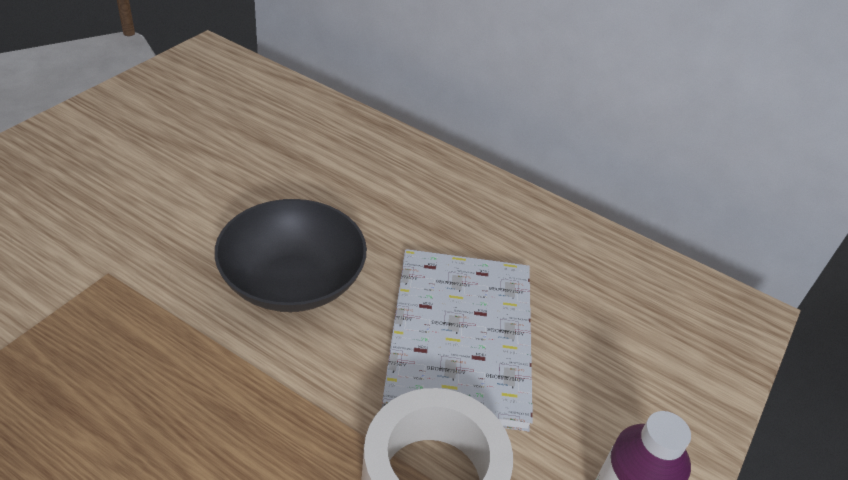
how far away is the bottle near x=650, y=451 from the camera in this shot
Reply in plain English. The bottle near x=650, y=451 sits about 20.1 inches away.
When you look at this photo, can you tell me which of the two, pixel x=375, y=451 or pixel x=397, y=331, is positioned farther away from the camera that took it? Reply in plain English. Pixel x=397, y=331, by depth.
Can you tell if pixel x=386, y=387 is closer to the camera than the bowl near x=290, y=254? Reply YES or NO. YES
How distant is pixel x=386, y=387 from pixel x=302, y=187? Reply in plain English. The distance is about 11.2 inches.
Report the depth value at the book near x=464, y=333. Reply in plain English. About 26.9 inches from the camera.
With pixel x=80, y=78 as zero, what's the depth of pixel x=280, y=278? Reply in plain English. Around -39.7 inches, I think.
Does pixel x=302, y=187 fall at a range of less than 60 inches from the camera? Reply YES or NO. YES
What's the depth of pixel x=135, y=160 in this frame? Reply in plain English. 32.7 inches from the camera.
